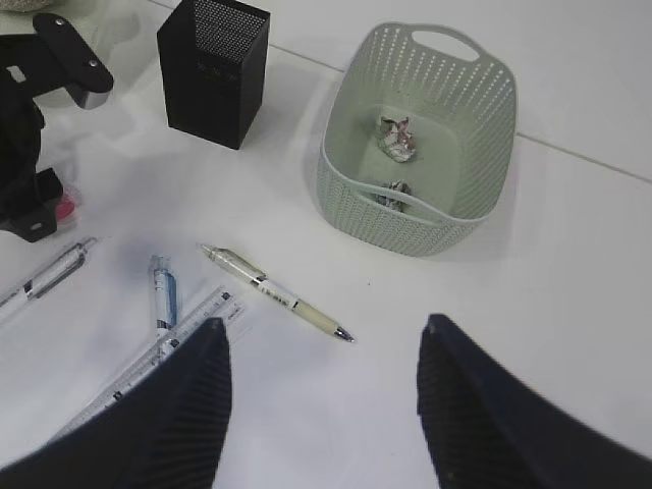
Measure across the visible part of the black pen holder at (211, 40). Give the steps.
True span ≈ 9.5 cm
Edge pixels: (161, 67), (264, 77)
Apparent span = sqrt((264 - 161)^2 + (77 - 67)^2) = 103 px
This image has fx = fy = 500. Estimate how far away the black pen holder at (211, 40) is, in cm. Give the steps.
Depth = focal length * true span / apparent span = 500 * 9.5 / 103 = 46.1 cm
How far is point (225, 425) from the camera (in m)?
0.111
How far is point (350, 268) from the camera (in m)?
0.439
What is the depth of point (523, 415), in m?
0.077
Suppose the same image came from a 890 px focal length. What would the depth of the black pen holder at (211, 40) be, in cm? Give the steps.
Depth = focal length * true span / apparent span = 890 * 9.5 / 103 = 82.1 cm
